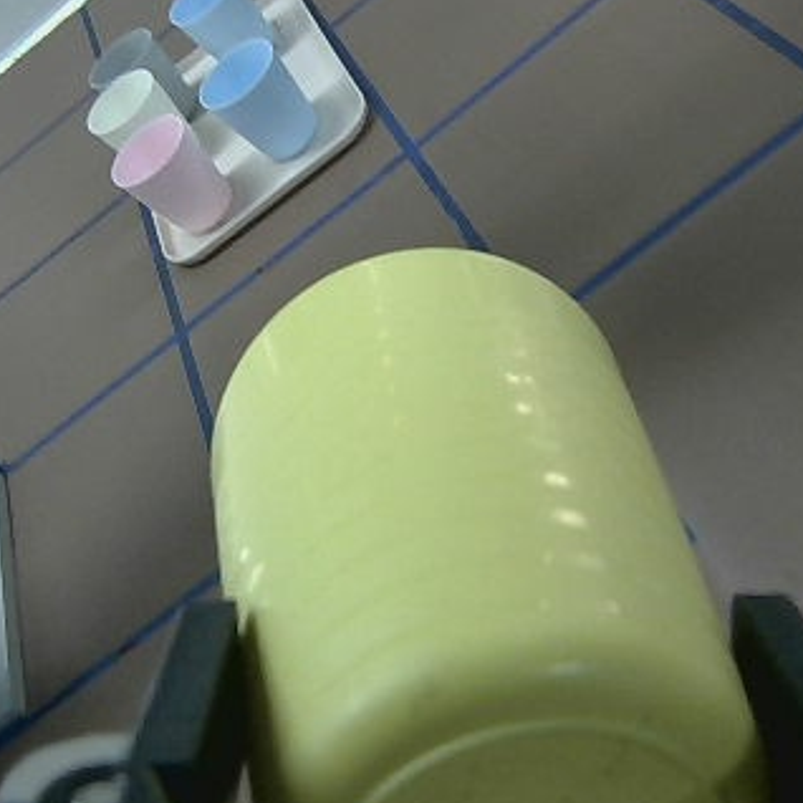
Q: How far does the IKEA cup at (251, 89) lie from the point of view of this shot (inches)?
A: ~37.9 in
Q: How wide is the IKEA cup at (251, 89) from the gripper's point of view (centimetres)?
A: ~6.4 cm
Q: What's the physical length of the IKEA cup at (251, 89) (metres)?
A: ~0.108 m
